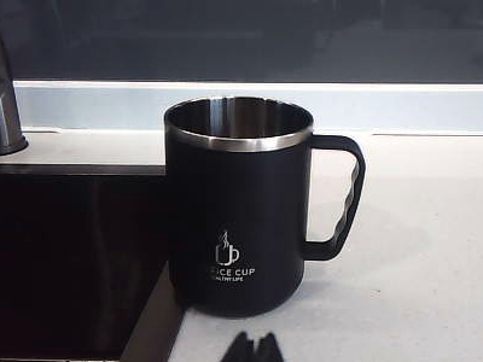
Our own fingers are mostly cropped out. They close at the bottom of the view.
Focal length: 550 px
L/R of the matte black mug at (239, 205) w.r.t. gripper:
left
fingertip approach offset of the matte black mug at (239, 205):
6.3 in
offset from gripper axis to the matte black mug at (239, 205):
left by 1.2 in and down by 3.7 in
